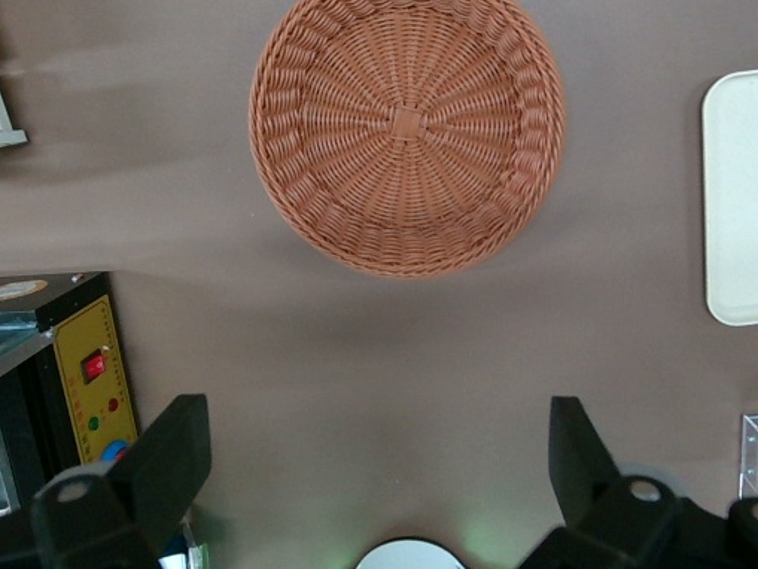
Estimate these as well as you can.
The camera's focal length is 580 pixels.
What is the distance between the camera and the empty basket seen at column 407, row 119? Around 57.2 centimetres
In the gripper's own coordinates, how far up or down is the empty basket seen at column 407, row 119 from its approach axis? Up: 8.1 centimetres
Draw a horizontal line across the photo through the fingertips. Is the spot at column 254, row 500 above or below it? Below
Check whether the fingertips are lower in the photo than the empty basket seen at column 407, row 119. Yes
